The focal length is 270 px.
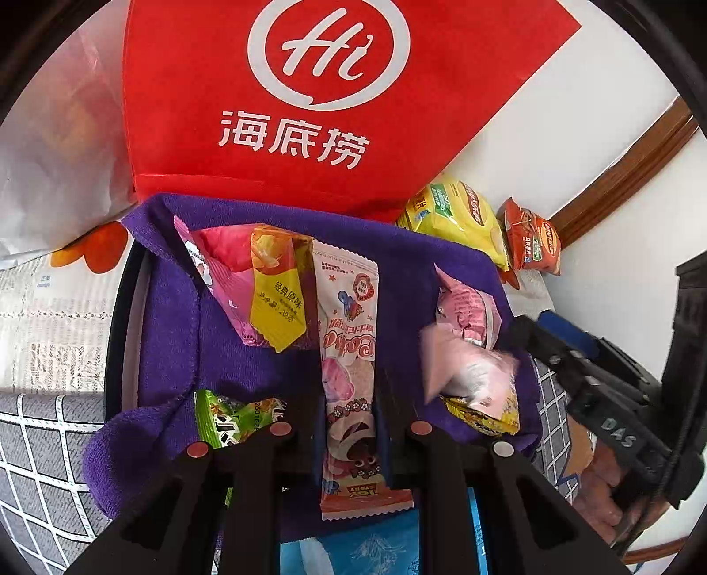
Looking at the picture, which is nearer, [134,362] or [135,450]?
[135,450]

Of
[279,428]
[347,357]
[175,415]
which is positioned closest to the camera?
[279,428]

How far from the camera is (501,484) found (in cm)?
4.9

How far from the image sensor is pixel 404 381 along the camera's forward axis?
0.647 feet

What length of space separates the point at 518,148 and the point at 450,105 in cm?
25.8

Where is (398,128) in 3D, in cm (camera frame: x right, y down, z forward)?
(3.2, -11.3, 14.3)

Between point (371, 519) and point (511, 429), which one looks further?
point (511, 429)

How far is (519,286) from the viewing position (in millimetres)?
362

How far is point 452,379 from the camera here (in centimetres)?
18.1

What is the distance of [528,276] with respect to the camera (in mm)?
393

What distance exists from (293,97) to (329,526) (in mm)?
229

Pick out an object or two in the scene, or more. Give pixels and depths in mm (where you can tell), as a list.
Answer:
- pink-and-yellow bag [256, 283]: 115 mm
- white plastic bag [58, 155]
- red paper bag [309, 110]: 125 mm
- green packet [225, 419]: 116 mm
- purple cloth-lined tray [168, 335]: 139 mm
- long pink-and-white stick packet [348, 335]: 107 mm

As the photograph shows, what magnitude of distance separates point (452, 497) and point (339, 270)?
0.10 meters

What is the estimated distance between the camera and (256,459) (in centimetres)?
6.1

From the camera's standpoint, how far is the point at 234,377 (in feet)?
0.49

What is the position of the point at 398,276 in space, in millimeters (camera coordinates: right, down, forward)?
(45, -27, 236)

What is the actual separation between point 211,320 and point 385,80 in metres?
0.18

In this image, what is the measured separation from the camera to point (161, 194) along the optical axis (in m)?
0.14
